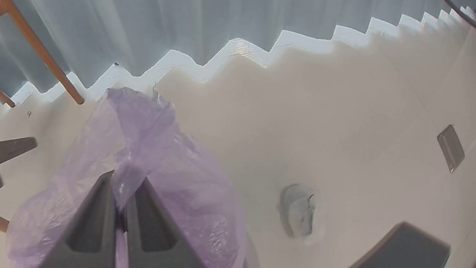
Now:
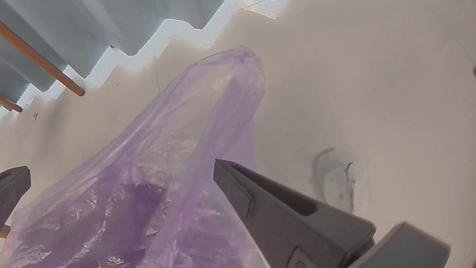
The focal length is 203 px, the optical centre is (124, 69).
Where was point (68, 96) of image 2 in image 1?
[65, 102]
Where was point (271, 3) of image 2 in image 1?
[265, 54]
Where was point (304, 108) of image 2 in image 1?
[279, 147]
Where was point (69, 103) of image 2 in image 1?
[65, 109]
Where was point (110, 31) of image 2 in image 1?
[122, 51]
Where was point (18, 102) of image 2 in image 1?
[12, 97]
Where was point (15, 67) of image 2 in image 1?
[19, 64]
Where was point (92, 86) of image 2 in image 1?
[92, 97]
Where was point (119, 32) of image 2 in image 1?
[130, 53]
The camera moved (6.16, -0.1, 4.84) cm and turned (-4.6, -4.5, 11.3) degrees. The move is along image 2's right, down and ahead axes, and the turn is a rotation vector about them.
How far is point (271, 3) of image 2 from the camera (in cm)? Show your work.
Same point in image 1: (265, 54)
Lens distortion: too large to triangulate
Depth by eye ≈ 46.6 cm
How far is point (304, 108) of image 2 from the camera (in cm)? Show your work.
Same point in image 1: (279, 147)
Lens distortion: too large to triangulate
Depth by eye ≈ 29.1 cm
